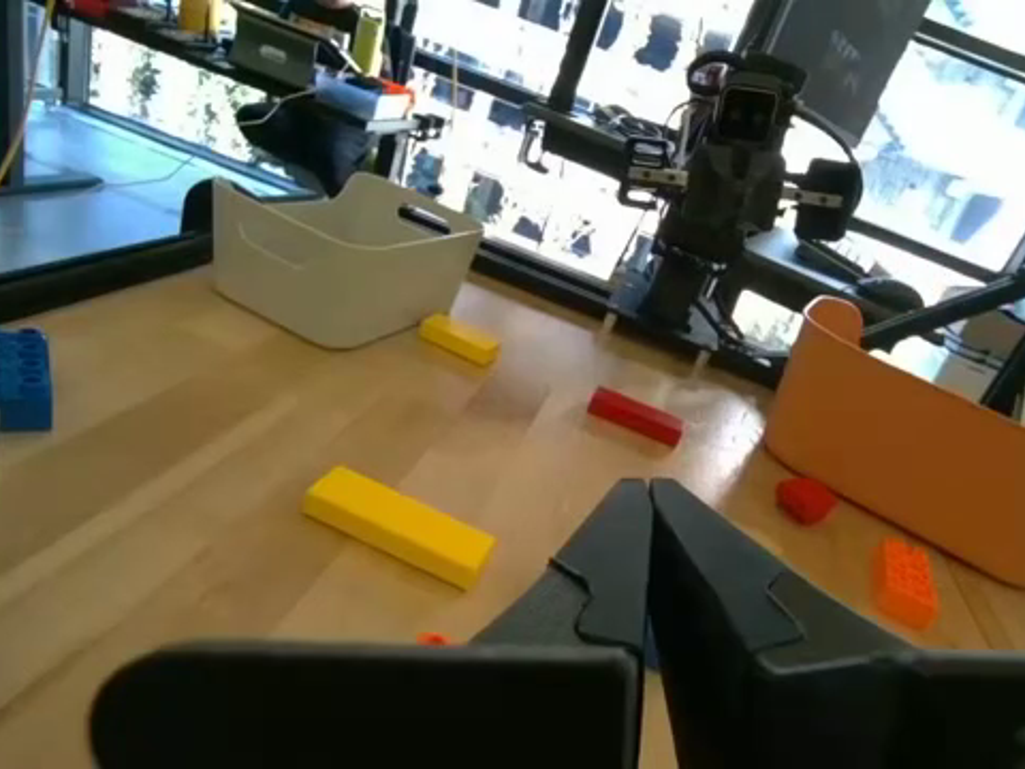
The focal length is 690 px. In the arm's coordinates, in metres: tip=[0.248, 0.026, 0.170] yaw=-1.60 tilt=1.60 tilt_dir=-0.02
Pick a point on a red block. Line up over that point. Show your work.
Red block: pixel (616, 406)
Spot straight below the gripper: below the image
Offset right in the image ≈ 0.064 m
Offset up in the image ≈ 0.421 m
Image right, in the arm's axes = (cos(yaw), sin(yaw)) = (cos(-1.60), sin(-1.60)) = (-0.029, -1.000)
Image up, in the arm's axes = (-sin(yaw), cos(yaw)) = (1.000, -0.029)
Move = offset right × image right + offset up × image up = 0.064 × (-0.029, -1.000) + 0.421 × (1.000, -0.029) = (0.419, -0.076) m
New position = tip + move = (0.248, 0.026) + (0.419, -0.076) = (0.667, -0.050) m
Distance to move = √(0.419² + (-0.076)²) = 0.426 m
Lined up to begin with (within 0.02 m)? 0.426 ≥ 0.02, so no
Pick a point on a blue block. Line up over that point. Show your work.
Blue block: pixel (7, 374)
Spot straight below the gripper: below the image
Offset right in the image ≈ -0.249 m
Offset up in the image ≈ 0.210 m
Image right, in the arm's axes = (cos(yaw), sin(yaw)) = (cos(-1.60), sin(-1.60)) = (-0.029, -1.000)
Image up, in the arm's axes = (-sin(yaw), cos(yaw)) = (1.000, -0.029)
Move = offset right × image right + offset up × image up = -0.249 × (-0.029, -1.000) + 0.210 × (1.000, -0.029) = (0.217, 0.243) m
New position = tip + move = (0.248, 0.026) + (0.217, 0.243) = (0.465, 0.269) m
Distance to move = √(0.217² + 0.243²) = 0.326 m
Lined up to begin with (within 0.02 m)? 0.326 ≥ 0.02, so no
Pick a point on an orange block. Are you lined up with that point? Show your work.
Orange block: pixel (904, 586)
Spot straight below the gripper: below the image
Offset right in the image ≈ 0.262 m
Offset up in the image ≈ 0.288 m
Image right, in the arm's axes = (cos(yaw), sin(yaw)) = (cos(-1.60), sin(-1.60)) = (-0.029, -1.000)
Image up, in the arm's axes = (-sin(yaw), cos(yaw)) = (1.000, -0.029)
Move = offset right × image right + offset up × image up = 0.262 × (-0.029, -1.000) + 0.288 × (1.000, -0.029) = (0.280, -0.270) m
New position = tip + move = (0.248, 0.026) + (0.280, -0.270) = (0.528, -0.244) m
Distance to move = √(0.280² + (-0.270)²) = 0.389 m
Lined up (within 0.02 m)? 0.389 ≥ 0.02, so no
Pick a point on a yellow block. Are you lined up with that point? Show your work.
Yellow block: pixel (353, 503)
Spot straight below the gripper: below the image
Offset right in the image ≈ -0.077 m
Offset up in the image ≈ 0.208 m
Image right, in the arm's axes = (cos(yaw), sin(yaw)) = (cos(-1.60), sin(-1.60)) = (-0.029, -1.000)
Image up, in the arm's axes = (-sin(yaw), cos(yaw)) = (1.000, -0.029)
Move = offset right × image right + offset up × image up = -0.077 × (-0.029, -1.000) + 0.208 × (1.000, -0.029) = (0.210, 0.071) m
New position = tip + move = (0.248, 0.026) + (0.210, 0.071) = (0.458, 0.097) m
Distance to move = √(0.210² + 0.071²) = 0.222 m
Lined up (within 0.02 m)? 0.222 ≥ 0.02, so no
